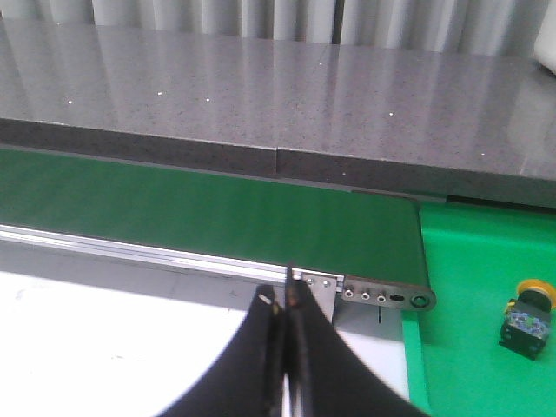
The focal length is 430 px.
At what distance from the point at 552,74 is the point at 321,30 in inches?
20.38

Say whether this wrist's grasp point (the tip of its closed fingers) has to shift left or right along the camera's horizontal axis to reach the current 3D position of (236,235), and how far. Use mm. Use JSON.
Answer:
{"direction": "left", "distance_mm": 42}

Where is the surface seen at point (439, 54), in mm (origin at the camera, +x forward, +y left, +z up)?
(1014, -386, 339)

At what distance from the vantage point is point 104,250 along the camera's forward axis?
431 mm

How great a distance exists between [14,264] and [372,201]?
0.42 meters

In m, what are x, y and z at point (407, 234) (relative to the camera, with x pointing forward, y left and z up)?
(0.445, -0.137, -0.038)

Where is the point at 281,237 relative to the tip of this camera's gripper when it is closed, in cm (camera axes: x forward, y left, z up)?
(32.0, -0.4, -0.8)

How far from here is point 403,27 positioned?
1.02m

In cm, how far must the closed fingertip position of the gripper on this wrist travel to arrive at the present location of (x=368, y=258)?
30.9

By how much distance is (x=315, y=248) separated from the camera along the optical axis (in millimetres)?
424

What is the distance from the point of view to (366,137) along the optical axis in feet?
1.94

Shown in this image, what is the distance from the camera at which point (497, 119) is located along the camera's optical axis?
2.168 feet

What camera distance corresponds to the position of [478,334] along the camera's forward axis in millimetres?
424

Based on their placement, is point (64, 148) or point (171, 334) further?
point (64, 148)

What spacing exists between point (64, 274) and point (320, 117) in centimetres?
40.3

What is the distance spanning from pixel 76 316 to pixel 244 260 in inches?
7.05

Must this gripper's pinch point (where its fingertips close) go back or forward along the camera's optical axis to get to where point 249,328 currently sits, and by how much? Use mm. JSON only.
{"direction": "back", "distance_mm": 29}

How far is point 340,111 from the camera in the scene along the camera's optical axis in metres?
0.67

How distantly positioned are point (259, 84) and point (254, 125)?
19.0 centimetres

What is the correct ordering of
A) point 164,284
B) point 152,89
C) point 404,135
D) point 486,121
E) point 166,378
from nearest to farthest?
point 166,378 → point 164,284 → point 404,135 → point 486,121 → point 152,89

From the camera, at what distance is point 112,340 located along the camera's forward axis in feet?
1.33

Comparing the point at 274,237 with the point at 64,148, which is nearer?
the point at 274,237

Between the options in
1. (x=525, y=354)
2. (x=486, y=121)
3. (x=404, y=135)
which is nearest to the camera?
(x=525, y=354)

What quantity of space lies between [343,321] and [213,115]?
0.36 m

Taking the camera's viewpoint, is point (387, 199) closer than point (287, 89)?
Yes

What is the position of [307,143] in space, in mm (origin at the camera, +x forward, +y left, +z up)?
(568, -44, 73)

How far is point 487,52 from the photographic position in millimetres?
1024
